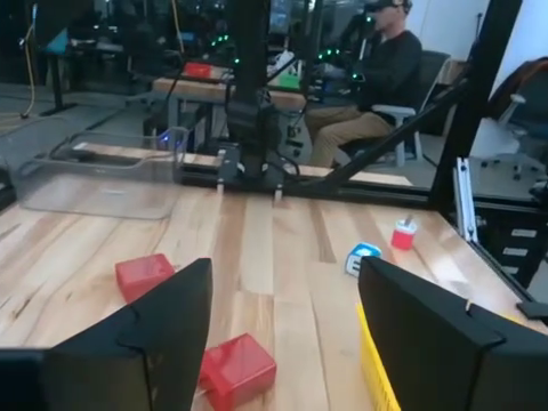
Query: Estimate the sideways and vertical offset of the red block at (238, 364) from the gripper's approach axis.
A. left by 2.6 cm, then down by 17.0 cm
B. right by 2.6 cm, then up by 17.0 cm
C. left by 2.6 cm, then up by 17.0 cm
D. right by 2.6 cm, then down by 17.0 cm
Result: A
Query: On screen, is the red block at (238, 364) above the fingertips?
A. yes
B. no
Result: B
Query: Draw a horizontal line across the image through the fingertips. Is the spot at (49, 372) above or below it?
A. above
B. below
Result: B
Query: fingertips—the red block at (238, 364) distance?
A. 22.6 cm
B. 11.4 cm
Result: A
